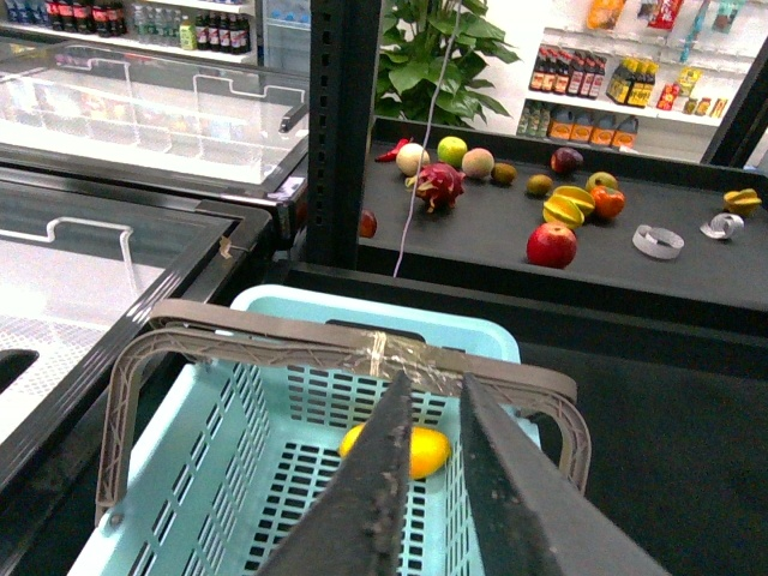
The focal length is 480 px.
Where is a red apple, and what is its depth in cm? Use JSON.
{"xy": [550, 249], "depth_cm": 94.9}
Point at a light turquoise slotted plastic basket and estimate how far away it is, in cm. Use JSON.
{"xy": [235, 455], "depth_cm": 46.8}
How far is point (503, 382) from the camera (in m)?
0.28
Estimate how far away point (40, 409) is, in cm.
38.7
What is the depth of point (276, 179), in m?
0.80
